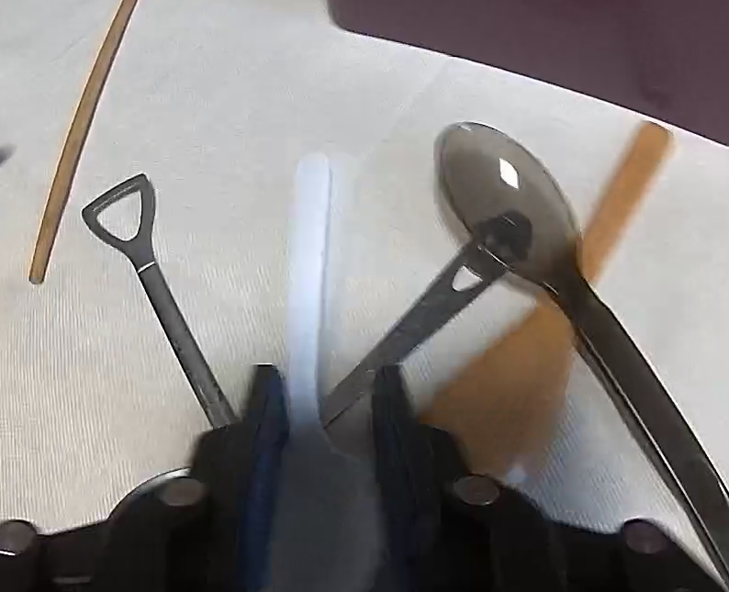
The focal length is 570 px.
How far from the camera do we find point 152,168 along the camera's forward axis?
170mm

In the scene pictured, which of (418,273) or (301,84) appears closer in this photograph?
(418,273)

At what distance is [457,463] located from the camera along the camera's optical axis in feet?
0.299

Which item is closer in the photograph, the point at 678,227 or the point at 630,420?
the point at 630,420

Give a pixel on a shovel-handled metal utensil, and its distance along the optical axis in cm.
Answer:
(157, 278), 14.9 cm

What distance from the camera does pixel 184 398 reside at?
131mm

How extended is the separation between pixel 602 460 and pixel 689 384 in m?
0.033

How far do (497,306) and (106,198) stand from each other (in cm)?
12.2

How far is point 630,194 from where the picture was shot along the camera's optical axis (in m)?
0.158

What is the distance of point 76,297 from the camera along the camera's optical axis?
0.146 m

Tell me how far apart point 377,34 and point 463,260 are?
0.105 m

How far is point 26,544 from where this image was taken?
0.216 feet

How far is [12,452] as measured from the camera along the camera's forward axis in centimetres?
12.2

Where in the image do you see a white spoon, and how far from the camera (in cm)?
[310, 278], 14.8 cm

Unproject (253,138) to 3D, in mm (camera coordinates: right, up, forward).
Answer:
(-36, 51, 175)

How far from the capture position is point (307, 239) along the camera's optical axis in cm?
15.4

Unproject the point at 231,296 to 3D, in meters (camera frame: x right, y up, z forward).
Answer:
(-0.035, -0.001, 0.146)

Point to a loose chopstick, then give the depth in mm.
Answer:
(86, 118), 184 mm

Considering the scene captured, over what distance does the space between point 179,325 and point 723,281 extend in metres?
0.154

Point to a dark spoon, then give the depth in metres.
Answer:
(527, 206), 0.141 metres

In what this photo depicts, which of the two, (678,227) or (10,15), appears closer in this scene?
(678,227)
